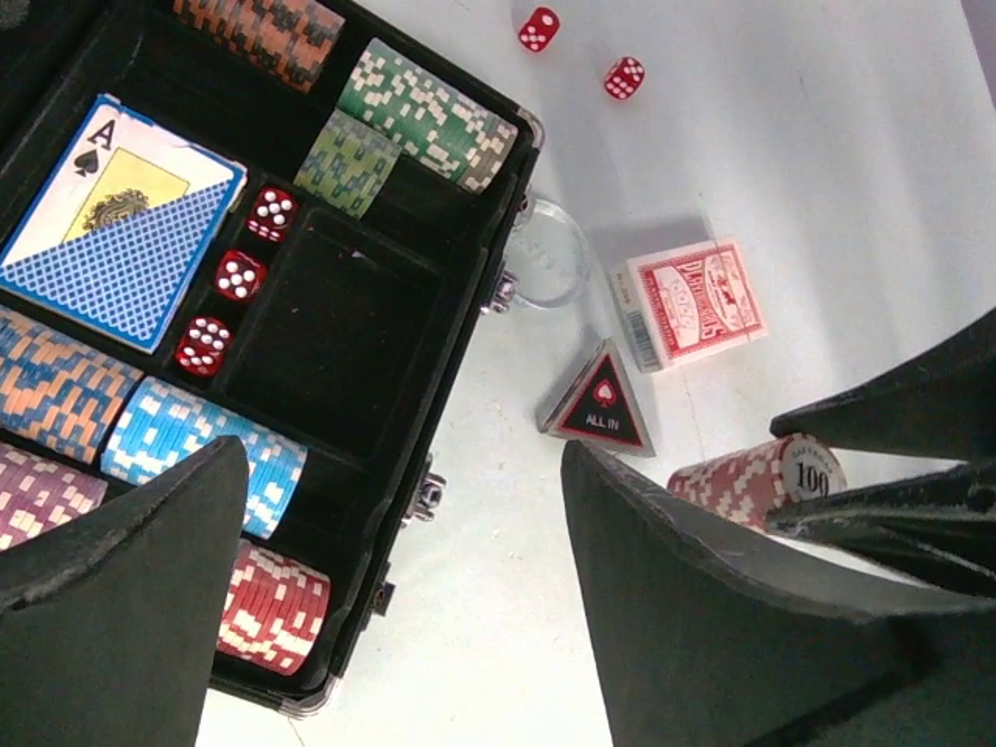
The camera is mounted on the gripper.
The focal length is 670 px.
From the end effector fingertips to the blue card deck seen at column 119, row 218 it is 18.1 cm.
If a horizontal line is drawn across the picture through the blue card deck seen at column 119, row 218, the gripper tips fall below it.
